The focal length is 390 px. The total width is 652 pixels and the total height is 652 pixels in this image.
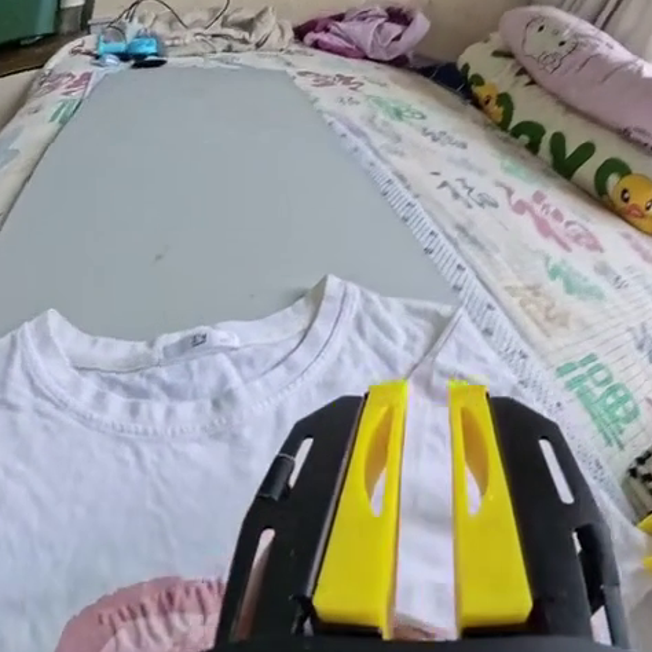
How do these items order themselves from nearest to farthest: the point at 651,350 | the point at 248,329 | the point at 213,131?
1. the point at 248,329
2. the point at 651,350
3. the point at 213,131

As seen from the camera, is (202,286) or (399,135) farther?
(399,135)

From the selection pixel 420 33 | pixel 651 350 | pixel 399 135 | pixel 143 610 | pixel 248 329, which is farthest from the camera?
pixel 420 33

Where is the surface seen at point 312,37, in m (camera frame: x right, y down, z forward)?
(-0.126, -1.173, 1.379)

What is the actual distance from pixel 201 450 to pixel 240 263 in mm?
202

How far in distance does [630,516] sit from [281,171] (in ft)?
2.02

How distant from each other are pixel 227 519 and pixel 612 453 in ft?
1.19

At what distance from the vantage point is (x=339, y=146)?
0.67 m

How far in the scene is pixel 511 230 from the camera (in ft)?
1.94

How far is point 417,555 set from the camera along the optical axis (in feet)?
0.73

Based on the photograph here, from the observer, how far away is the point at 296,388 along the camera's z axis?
0.30 metres

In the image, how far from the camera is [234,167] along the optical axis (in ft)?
1.78

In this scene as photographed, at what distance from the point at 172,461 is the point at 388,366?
0.19 m

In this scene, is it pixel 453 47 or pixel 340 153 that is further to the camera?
pixel 453 47

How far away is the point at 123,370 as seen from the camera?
0.29m

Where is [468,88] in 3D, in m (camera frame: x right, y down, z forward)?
(0.510, -0.981, 1.349)

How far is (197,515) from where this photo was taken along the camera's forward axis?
22.6 cm

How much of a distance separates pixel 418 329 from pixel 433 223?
0.23m

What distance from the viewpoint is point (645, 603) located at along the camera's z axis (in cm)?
20.0

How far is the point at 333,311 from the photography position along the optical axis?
37.0 cm

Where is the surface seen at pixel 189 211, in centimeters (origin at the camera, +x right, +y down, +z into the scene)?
(-16.6, -13.6, 45.1)

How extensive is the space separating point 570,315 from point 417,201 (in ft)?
0.94

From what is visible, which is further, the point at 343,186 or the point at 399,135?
the point at 399,135
